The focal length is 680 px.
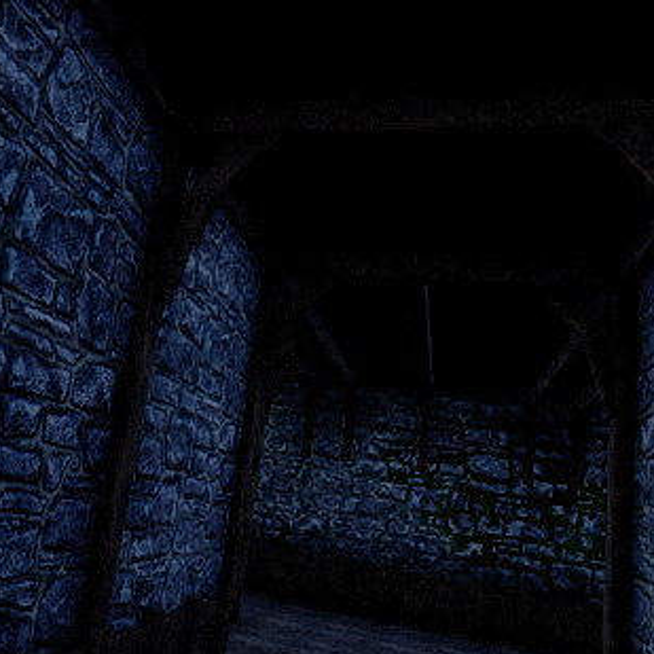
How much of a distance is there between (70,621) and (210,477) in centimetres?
260

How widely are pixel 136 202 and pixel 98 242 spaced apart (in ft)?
2.00

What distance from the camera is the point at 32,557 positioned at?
371cm

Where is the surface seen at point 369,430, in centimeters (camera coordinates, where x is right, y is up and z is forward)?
(88, -245, 1623)

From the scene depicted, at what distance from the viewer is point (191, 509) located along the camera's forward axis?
623cm

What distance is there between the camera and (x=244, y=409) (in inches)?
303

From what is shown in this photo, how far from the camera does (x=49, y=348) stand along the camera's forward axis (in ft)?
12.3

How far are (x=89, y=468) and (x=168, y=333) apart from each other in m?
1.45

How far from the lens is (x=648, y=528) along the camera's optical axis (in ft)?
20.9

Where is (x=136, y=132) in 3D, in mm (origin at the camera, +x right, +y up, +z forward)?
(-1357, 1368, 4628)

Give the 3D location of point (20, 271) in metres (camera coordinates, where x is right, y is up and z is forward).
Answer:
(-1.65, 0.30, 3.42)

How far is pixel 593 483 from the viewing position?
15274 millimetres

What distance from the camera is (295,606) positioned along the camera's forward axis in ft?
46.2

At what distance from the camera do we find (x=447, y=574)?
15.2 meters

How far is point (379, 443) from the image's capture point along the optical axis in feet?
52.9

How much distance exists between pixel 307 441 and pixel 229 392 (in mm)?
9224
